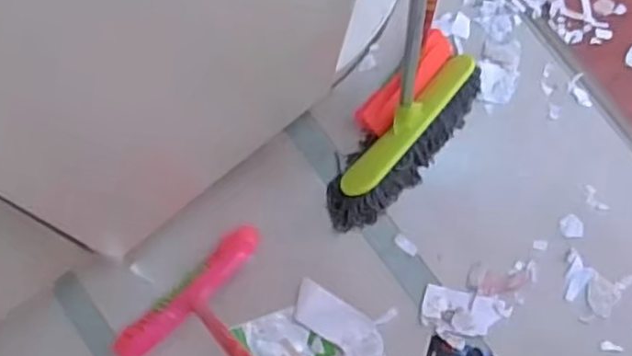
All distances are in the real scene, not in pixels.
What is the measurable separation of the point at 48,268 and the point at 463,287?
30.75 inches

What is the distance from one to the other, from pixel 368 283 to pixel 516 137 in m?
0.428

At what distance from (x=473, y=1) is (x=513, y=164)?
350 mm

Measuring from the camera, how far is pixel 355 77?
1457 millimetres

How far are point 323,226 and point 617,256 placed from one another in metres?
0.583

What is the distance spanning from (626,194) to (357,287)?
57.1 cm

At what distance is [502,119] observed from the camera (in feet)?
4.729

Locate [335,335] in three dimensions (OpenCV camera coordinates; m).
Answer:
(0.035, 0.300, 1.303)

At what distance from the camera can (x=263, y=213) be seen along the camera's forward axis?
1347mm

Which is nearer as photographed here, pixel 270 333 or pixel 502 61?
pixel 270 333

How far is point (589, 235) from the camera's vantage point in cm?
139.3

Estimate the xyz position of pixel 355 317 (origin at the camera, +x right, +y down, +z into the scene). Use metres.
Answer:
(0.072, 0.270, 1.319)

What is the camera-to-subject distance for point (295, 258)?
1344 mm

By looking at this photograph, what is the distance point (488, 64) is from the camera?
57.42 inches

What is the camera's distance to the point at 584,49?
149.4 cm

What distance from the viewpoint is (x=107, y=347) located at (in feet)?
4.149

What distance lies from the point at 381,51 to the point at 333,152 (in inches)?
9.36

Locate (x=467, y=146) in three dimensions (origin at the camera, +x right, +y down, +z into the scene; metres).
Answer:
(0.304, -0.061, 1.432)

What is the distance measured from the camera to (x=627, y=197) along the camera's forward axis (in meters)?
1.417
